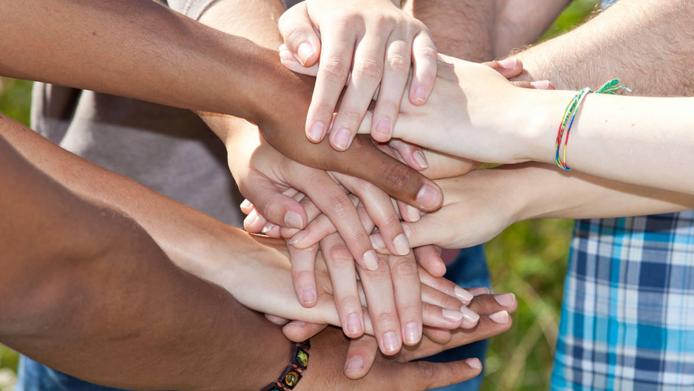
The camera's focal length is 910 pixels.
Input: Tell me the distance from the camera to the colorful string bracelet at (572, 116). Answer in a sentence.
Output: It's about 0.635 m away.
